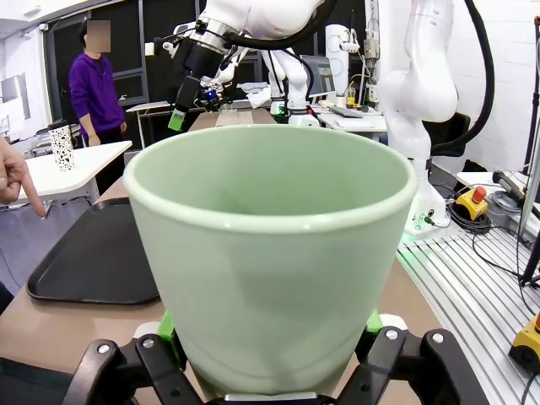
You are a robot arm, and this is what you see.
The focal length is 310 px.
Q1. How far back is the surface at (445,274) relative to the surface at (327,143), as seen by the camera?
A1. 18.5 inches

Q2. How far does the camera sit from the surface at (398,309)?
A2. 13.1 inches

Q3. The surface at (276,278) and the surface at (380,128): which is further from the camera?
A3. the surface at (380,128)

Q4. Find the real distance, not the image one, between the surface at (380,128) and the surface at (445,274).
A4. 53.5 inches

